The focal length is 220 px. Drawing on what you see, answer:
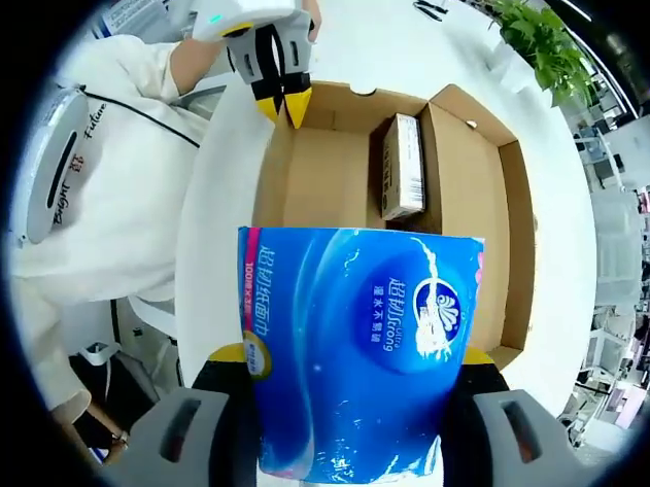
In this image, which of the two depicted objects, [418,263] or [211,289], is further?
[211,289]

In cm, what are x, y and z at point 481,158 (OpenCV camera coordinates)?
(19.5, -11.1, 20.7)

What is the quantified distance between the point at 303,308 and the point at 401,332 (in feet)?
0.102

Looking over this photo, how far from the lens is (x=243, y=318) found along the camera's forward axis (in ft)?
0.224

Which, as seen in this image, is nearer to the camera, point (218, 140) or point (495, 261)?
point (495, 261)

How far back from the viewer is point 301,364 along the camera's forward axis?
0.062 m

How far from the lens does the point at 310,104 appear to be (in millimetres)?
218

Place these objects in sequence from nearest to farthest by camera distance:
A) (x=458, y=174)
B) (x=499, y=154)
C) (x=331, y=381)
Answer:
(x=331, y=381) < (x=458, y=174) < (x=499, y=154)

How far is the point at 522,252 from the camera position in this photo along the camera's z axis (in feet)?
0.632

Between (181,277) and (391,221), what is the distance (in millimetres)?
287

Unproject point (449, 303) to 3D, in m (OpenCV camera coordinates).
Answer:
(0.040, 0.020, 0.061)

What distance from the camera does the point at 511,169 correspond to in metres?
0.209

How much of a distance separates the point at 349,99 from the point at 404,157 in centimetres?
9.0

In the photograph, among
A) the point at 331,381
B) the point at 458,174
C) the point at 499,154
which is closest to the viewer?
the point at 331,381

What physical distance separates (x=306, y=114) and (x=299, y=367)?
0.271 meters

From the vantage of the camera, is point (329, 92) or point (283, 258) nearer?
point (283, 258)

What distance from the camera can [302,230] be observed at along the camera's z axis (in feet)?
0.222

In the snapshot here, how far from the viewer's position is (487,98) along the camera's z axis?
1.017 feet

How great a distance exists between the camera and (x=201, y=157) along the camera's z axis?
264 mm

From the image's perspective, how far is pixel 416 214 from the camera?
8.45 inches

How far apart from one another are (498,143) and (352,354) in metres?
0.342

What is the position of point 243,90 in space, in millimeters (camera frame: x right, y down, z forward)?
(-143, -257, 280)

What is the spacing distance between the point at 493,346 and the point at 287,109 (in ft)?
1.247
